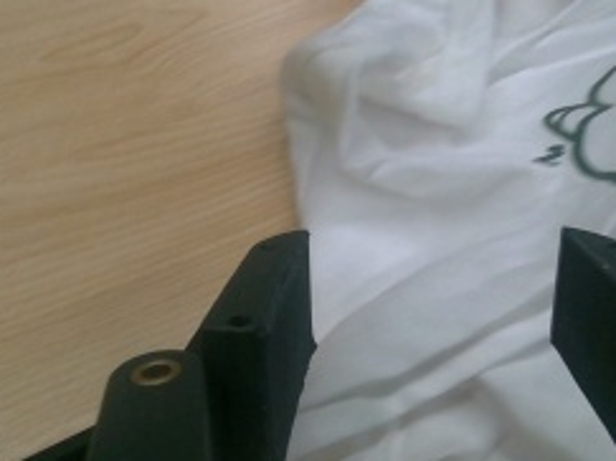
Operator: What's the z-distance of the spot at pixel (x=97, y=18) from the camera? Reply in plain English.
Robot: The z-distance from the camera to the spot at pixel (x=97, y=18) is 8.6 in.
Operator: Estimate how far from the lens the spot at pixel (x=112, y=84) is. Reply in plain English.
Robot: The depth of the spot at pixel (x=112, y=84) is 7.9 in.
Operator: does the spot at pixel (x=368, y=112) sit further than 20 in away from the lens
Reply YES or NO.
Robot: NO.
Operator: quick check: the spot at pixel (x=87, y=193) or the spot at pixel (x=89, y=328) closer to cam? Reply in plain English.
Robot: Between the spot at pixel (x=89, y=328) and the spot at pixel (x=87, y=193), the nearer to the camera turns out to be the spot at pixel (x=89, y=328).
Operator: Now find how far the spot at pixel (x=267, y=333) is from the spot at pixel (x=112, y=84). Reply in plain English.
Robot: The estimated distance from the spot at pixel (x=267, y=333) to the spot at pixel (x=112, y=84) is 6.1 in.
